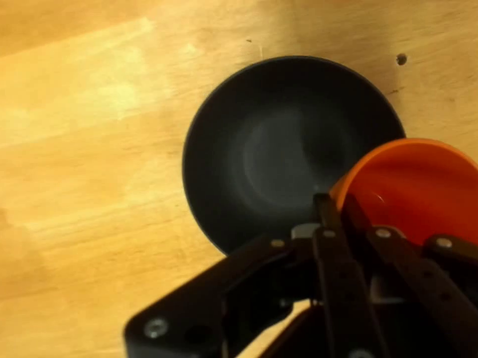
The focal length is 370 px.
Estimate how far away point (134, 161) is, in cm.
35.9
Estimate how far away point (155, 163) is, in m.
0.36
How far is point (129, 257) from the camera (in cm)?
38.6
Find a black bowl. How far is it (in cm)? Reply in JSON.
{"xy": [296, 116], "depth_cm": 33.0}
